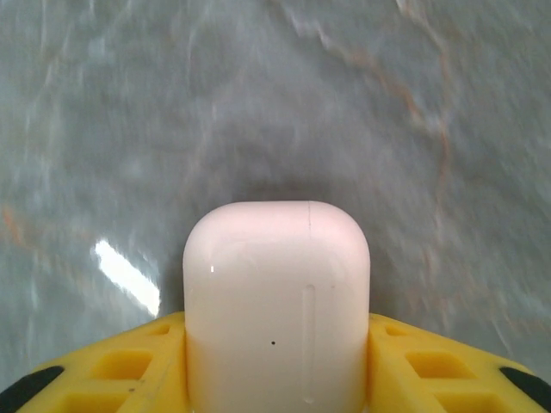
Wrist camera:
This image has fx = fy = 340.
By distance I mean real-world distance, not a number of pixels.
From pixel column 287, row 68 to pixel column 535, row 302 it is 99 millimetres.
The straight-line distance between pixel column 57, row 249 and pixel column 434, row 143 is 112 millimetres.
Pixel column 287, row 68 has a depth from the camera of 91 millimetres.
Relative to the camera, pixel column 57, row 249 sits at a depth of 97 millimetres.
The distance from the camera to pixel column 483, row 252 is 97 millimetres.
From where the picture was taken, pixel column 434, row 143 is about 94 millimetres away.
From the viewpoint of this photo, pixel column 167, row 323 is 83 millimetres away.
